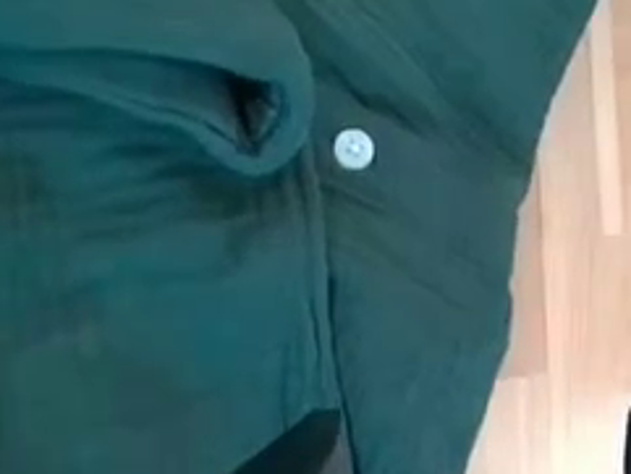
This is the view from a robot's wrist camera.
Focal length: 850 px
> distance camera the point at [113, 226]
[inches] Reply in plain English.
The depth is 8.9 in.
> depth from camera for the point at [404, 103]
[inches] Reply in plain English.
Its depth is about 10.6 in.
> Compute the depth of the small white button near [354, 147] in camera coordinates. [inches] Reply in plain English.
10.3 in or so.
> What's the depth of the point at [179, 216] in this frame (inches)? Reply in plain English.
The camera is 9.2 in from the point at [179, 216].
> how much further is the point at [331, 302] than the point at [48, 449] from the cam
[inches] Reply in plain English.
1.7 in behind.
> What's the length of the vector from the point at [48, 449] to the small white button near [354, 147] (inches)? Reply in plain English.
It comes to 4.8 in.
> Estimate the camera's range to the point at [276, 27]. [inches] Reply in plain English.
Estimated at 9.5 in.
> If I'm looking through this camera, how far away is the point at [239, 192] (inches)? Reply in plain English.
9.6 in, roughly.
